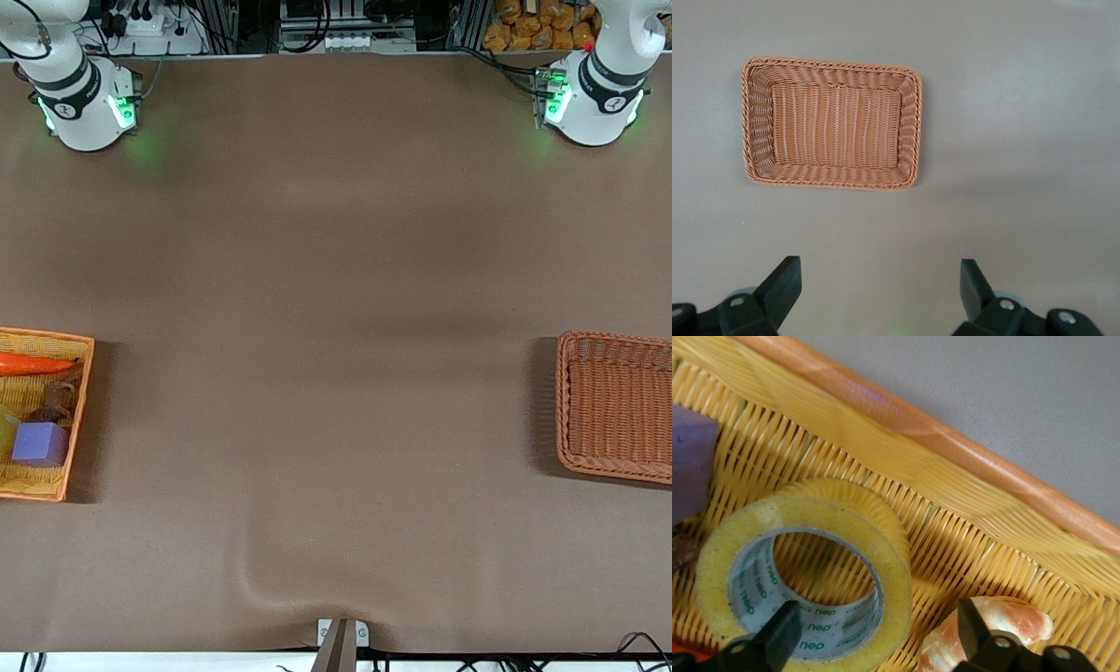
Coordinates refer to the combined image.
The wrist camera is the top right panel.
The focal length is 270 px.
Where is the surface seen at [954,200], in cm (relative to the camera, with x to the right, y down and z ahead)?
(13.2, 6.8, 63.7)

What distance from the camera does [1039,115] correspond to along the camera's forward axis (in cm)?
62.2

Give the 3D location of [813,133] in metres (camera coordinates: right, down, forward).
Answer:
(-0.185, -0.082, 0.588)

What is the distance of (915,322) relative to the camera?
0.68 m

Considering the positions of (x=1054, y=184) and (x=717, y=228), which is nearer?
(x=717, y=228)

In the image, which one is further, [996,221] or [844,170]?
[996,221]

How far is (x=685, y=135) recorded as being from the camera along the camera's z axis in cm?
57.0

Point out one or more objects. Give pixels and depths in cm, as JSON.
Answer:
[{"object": "basket", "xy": [832, 178], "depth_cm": 57.0}]

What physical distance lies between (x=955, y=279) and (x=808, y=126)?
50.0 cm

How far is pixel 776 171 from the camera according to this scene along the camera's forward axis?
573 millimetres

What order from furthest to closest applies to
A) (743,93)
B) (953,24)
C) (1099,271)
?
(1099,271)
(953,24)
(743,93)

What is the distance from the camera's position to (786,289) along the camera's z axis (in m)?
0.13

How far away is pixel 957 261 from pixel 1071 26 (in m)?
0.59

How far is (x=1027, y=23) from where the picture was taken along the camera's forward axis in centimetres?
58.9

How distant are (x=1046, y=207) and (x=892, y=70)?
488mm

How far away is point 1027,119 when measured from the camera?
24.47 inches

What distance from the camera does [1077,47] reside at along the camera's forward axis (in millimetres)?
606

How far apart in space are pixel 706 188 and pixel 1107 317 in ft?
3.43
